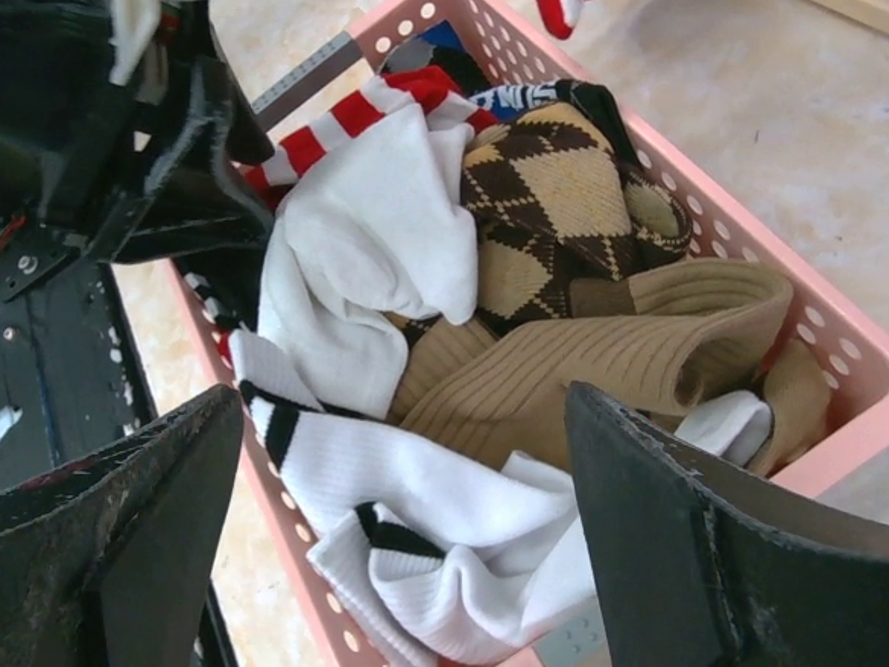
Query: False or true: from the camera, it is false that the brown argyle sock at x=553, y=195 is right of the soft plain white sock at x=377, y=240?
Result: false
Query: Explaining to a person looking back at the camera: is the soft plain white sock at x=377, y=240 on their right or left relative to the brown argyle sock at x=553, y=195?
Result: right
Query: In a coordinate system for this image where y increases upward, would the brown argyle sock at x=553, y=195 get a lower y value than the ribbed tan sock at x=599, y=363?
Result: no
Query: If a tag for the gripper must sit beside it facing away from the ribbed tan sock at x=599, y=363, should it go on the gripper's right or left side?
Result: left
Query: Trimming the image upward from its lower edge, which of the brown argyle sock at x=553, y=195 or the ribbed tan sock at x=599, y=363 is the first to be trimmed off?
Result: the ribbed tan sock
